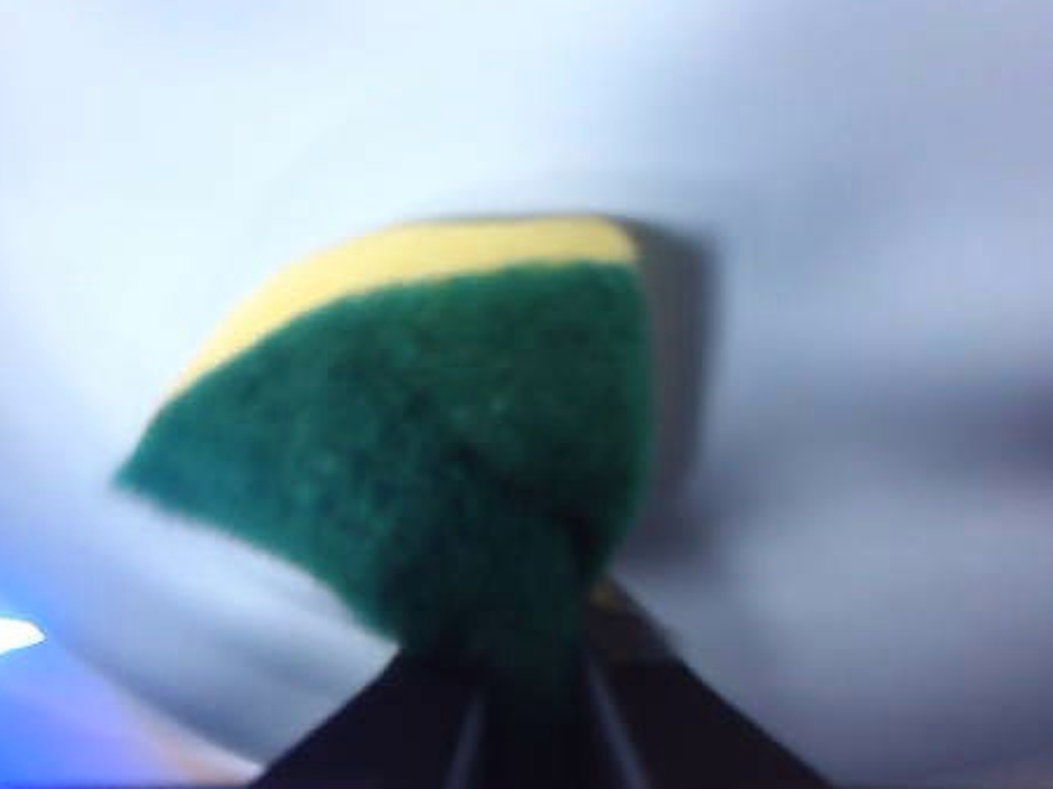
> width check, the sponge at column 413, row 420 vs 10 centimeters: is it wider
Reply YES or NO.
NO
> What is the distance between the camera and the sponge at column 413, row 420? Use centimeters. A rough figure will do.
around 12 centimeters
